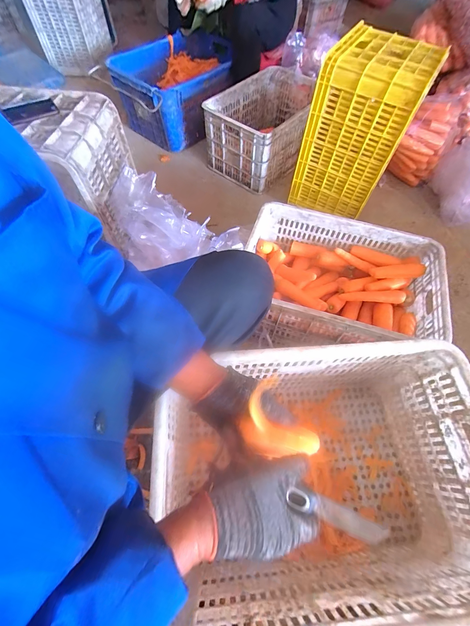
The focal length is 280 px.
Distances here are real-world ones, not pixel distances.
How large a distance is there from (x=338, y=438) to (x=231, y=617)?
0.450 metres

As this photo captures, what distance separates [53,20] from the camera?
1495mm

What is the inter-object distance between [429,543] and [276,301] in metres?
0.671

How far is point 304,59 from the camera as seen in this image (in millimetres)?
1281

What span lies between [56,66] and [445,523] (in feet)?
8.734

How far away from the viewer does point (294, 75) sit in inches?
49.29

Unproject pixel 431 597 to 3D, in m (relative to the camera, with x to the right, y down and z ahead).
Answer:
(0.309, 0.448, 0.434)

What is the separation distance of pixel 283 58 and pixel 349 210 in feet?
3.110

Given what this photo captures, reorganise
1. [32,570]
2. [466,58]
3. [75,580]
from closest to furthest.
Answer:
1. [32,570]
2. [75,580]
3. [466,58]

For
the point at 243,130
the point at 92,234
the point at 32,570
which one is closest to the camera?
the point at 32,570

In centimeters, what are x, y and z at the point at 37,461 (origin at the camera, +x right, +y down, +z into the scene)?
(-13.1, 9.8, 18.3)

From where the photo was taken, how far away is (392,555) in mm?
640

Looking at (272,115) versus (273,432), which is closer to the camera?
(273,432)

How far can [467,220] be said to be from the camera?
1.165m

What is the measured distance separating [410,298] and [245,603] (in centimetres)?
80.4

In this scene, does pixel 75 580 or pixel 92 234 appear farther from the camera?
pixel 92 234

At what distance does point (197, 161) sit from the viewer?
1.355m

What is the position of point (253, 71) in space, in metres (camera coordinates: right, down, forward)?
(0.092, -1.194, 1.360)

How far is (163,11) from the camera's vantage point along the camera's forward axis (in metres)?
1.661

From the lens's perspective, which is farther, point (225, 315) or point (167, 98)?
point (167, 98)

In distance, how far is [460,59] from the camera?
1.219m

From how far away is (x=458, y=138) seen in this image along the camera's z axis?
4.456ft

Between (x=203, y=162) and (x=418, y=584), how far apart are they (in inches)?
61.00
